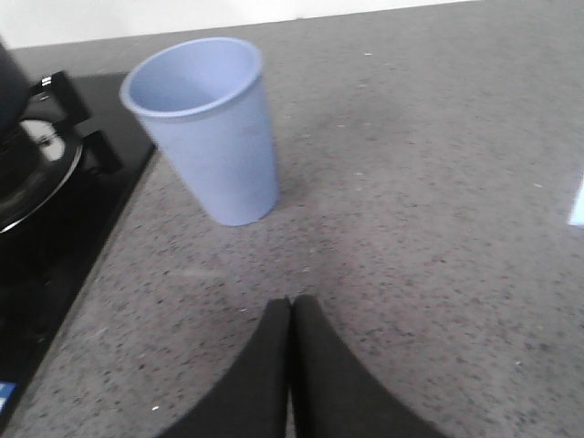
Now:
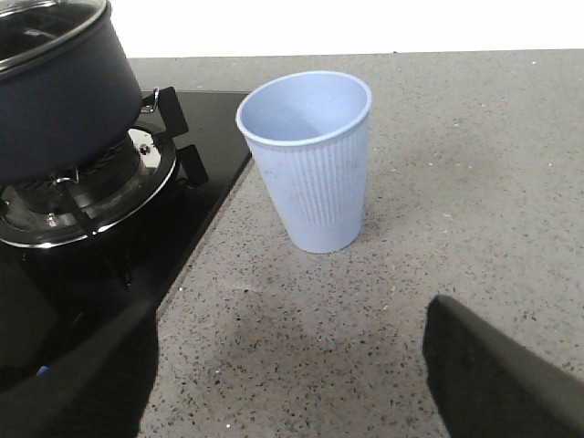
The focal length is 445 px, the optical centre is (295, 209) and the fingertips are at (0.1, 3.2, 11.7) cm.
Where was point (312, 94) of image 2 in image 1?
[204, 62]
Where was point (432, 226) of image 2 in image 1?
[346, 186]
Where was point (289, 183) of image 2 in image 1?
[191, 156]
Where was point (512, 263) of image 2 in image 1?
[421, 212]
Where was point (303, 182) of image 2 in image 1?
[205, 153]
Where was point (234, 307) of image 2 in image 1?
[154, 291]
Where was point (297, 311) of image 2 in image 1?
[220, 285]
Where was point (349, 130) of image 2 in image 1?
[240, 94]
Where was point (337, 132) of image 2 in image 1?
[228, 98]
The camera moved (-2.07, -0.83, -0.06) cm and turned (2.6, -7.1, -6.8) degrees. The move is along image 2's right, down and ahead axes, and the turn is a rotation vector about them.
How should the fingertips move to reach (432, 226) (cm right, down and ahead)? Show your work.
In image 1: (346, 186)
Lens distortion: small
Corrected for the turn = (346, 186) rotated by (-2.6, 7.1, 6.8) degrees = (404, 216)
Parallax in x = 404 − 432 = -28 px
Pixels from centre = 404 − 295 = 109 px
Depth = (focal length × move right − pixels from centre × move ahead) / parallax = (445 × (-2.07) − 109 × (-0.06)) / (-28) = (-921.15 − (-6.54)) / (-28) = -914.61 / (-28) = 32.7 cm
Right of the camera = (x − centre x) × depth / focal length = (432 − 295) × 32.7 / 445 = 10.1 cm
Down from the camera = (y − centre y) × depth / focal length = (226 − 209) × 32.7 / 445 = 1.2 cm
Offset = (right, down, depth) − fingertips = (10.1, 1.2, 32.7) − (0.1, 3.2, 11.7) = (10.0, -2.0, 21.0) cm
Would the fingertips close on that exact spot? no
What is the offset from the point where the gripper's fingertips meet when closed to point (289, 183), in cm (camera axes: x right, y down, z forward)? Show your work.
In image 1: (191, 156)
Lens distortion: small
Corrected for the turn = (191, 156) rotated by (-2.6, 7.1, 6.8) degrees = (254, 169)
Parallax in x = 254 − 289 = -35 px
Pixels from centre = 254 − 295 = -41 px
Depth = (focal length × move right − pixels from centre × move ahead) / parallax = (445 × (-2.07) − (-41) × (-0.06)) / (-35) = (-921.15 − 2.46) / (-35) = -923.61 / (-35) = 26.4 cm
Right of the camera = (x − centre x) × depth / focal length = (289 − 295) × 26.4 / 445 = -0.4 cm
Down from the camera = (y − centre y) × depth / focal length = (183 − 209) × 26.4 / 445 = -1.5 cm
Offset = (right, down, depth) − fingertips = (-0.4, -1.5, 26.4) − (0.1, 3.2, 11.7) = (-0.5, -4.7, 14.7) cm
Would the fingertips close on that exact spot? no
